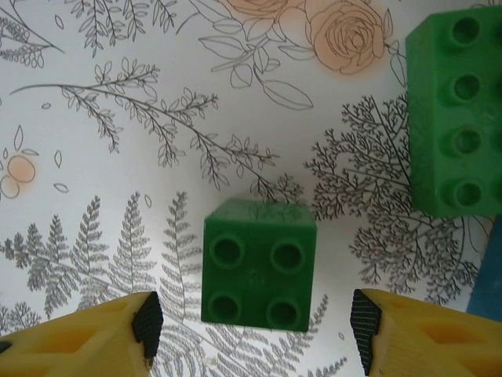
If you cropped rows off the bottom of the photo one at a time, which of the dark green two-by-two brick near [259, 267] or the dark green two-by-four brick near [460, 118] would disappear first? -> The dark green two-by-two brick.
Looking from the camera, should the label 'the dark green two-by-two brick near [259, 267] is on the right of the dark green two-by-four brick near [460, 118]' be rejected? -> Yes.
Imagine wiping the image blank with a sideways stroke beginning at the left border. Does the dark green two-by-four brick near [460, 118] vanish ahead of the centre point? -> No.
